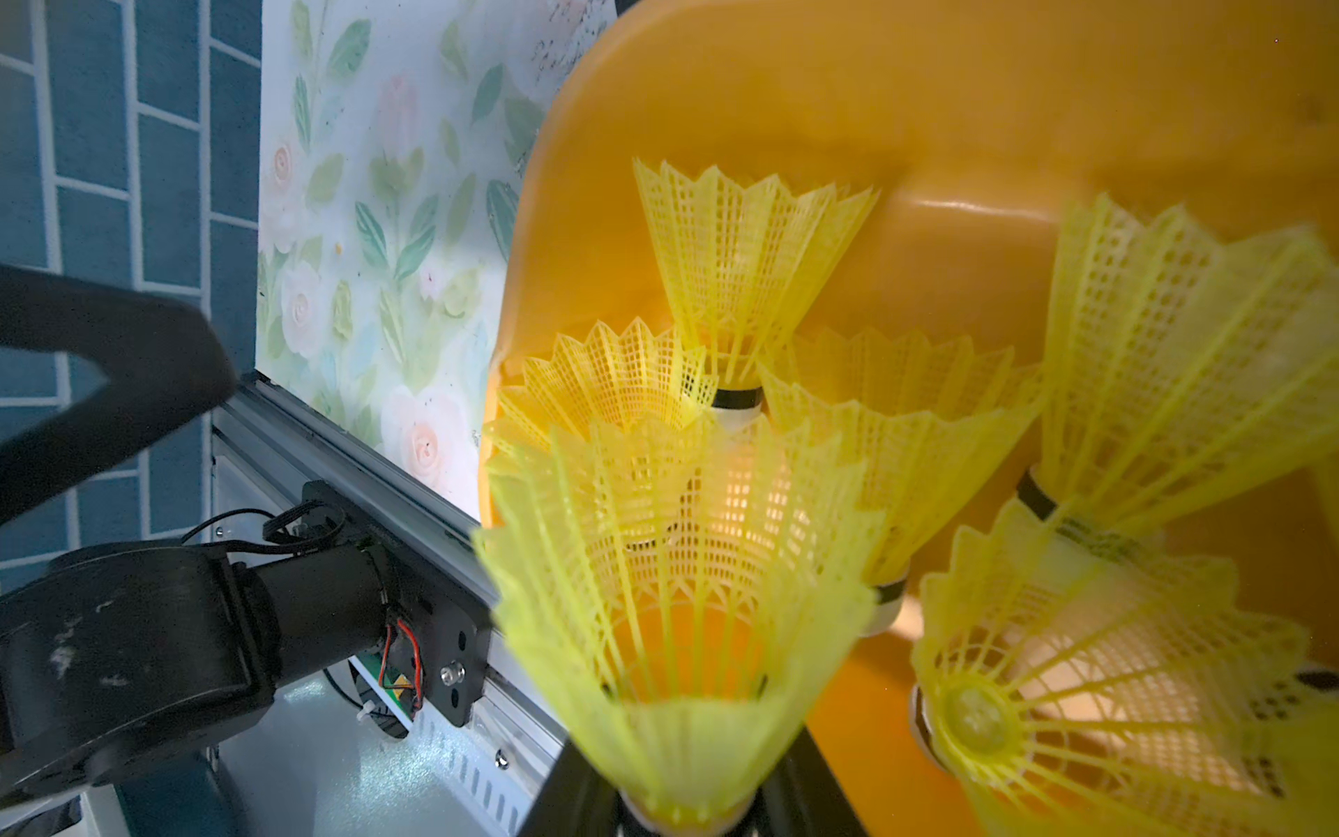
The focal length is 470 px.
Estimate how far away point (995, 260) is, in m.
0.126
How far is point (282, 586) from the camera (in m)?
0.247
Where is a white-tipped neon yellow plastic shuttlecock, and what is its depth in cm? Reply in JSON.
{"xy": [1118, 704], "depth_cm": 10.3}
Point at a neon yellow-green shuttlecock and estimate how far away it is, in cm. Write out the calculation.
Position in the image: (750, 248)
Endpoints: (727, 389), (755, 183)
Apparent span = sqrt((755 - 727)^2 + (389 - 183)^2) = 208 px
Real span: about 5.0 cm
Distance = focal length * real span / apparent span = 470 * 5.0 / 208 = 11.3 cm
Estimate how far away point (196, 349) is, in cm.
7.7
